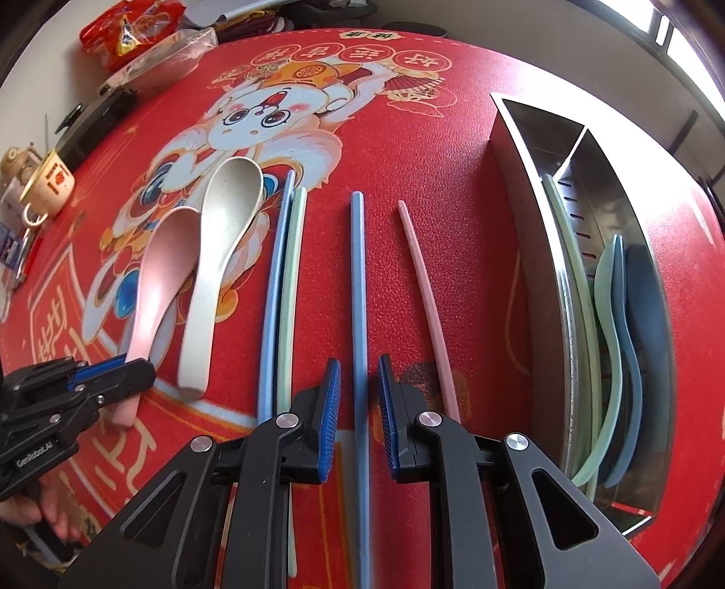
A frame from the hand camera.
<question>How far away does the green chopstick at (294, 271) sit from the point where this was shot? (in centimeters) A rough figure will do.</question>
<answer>about 14 cm</answer>
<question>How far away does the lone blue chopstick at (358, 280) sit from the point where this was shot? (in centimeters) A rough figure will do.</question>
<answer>about 14 cm</answer>
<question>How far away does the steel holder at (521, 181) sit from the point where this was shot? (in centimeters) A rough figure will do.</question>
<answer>about 13 cm</answer>
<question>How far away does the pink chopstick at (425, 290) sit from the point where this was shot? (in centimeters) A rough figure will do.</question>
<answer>about 13 cm</answer>
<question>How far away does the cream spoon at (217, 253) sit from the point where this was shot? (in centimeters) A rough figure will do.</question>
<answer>about 14 cm</answer>
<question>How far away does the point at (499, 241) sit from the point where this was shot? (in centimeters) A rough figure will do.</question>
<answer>about 15 cm</answer>
